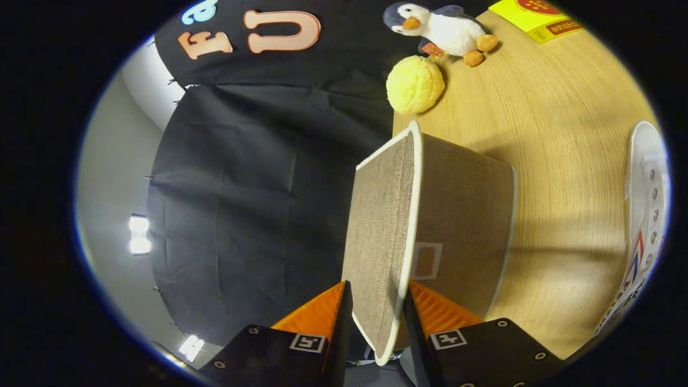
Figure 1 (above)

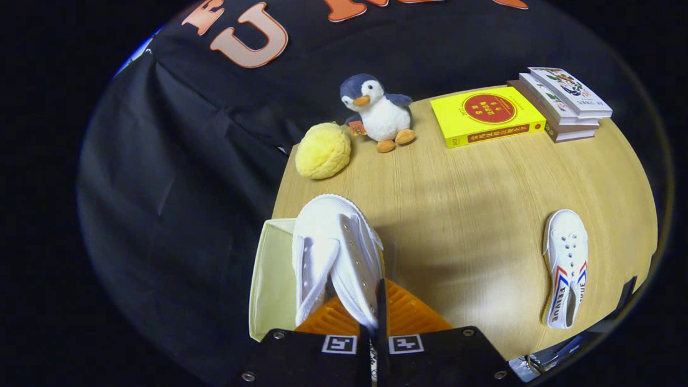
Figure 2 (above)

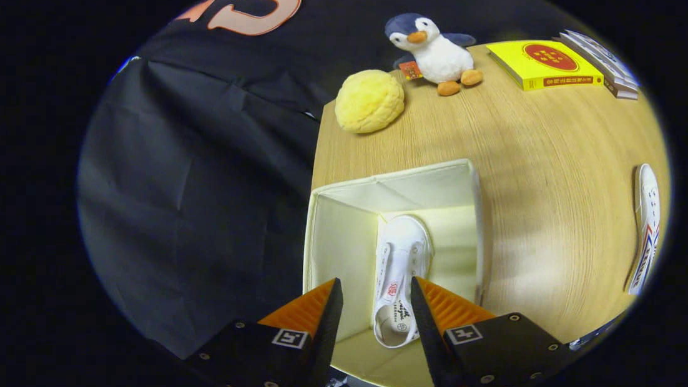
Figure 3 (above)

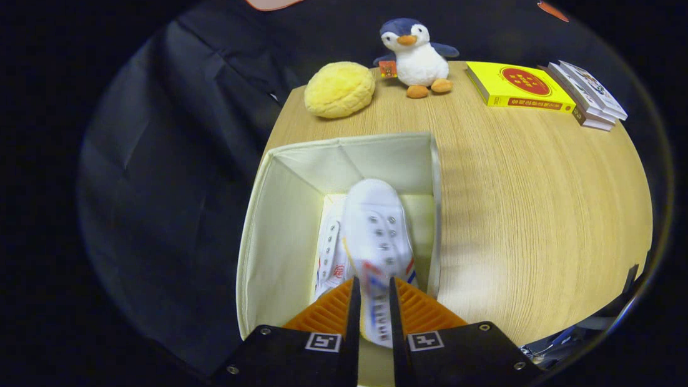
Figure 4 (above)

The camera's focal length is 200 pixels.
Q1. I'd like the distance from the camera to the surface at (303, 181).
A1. 11.5 inches.

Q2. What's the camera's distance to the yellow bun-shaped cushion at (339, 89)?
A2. 14.1 inches.

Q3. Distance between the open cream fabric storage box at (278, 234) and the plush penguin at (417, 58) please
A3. 17.4 inches.

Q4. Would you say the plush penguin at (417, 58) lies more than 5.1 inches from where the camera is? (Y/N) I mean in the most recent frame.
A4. Y.

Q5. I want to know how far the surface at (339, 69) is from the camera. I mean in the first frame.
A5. 31.0 inches.

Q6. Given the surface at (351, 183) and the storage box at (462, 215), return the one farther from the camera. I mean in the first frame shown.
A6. The surface at (351, 183).

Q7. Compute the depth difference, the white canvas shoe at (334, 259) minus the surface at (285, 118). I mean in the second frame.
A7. -29.4 inches.

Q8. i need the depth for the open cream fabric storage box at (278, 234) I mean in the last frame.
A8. 9.7 inches.

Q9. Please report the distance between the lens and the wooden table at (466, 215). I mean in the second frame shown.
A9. 12.8 inches.

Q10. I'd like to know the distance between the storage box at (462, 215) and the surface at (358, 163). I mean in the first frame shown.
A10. 33.4 inches.

